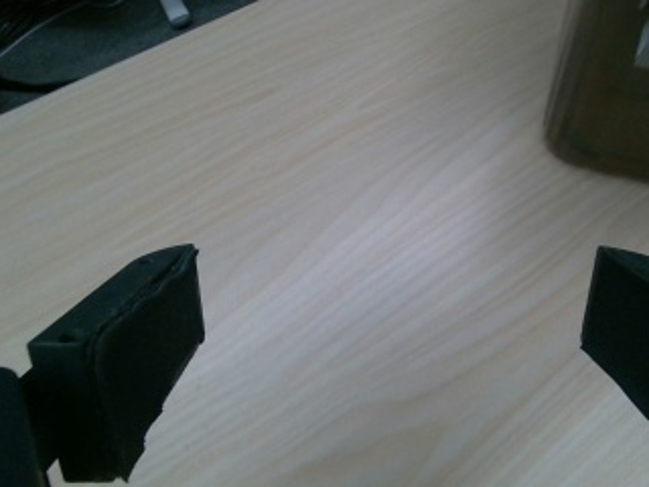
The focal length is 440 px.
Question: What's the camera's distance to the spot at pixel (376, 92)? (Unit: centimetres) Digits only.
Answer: 30.9

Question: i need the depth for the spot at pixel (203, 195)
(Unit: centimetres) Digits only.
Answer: 28.2

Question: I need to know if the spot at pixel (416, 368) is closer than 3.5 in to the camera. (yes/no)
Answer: no

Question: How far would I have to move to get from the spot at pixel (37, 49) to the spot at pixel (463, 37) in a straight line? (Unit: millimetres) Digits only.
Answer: 1722

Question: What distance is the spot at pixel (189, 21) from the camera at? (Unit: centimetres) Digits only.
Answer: 152.0

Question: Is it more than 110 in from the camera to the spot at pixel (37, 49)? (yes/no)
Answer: no

